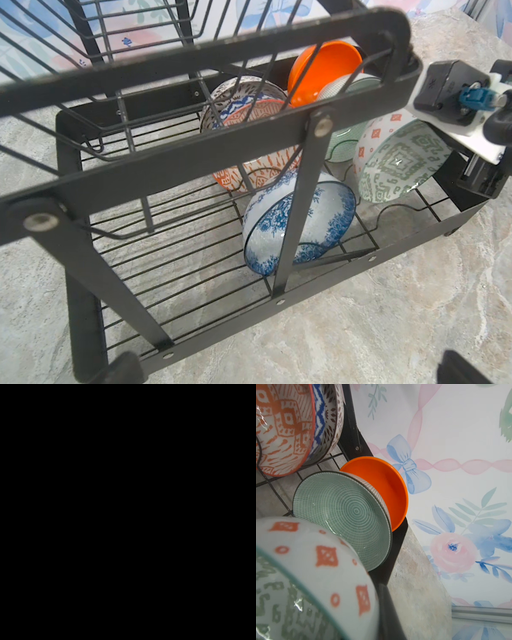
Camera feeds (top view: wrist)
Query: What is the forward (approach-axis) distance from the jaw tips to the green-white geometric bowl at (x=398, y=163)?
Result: About 286 mm
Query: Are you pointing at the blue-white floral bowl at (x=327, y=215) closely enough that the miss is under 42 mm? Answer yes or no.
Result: No
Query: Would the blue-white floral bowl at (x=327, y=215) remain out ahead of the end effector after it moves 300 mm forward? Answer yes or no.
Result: No
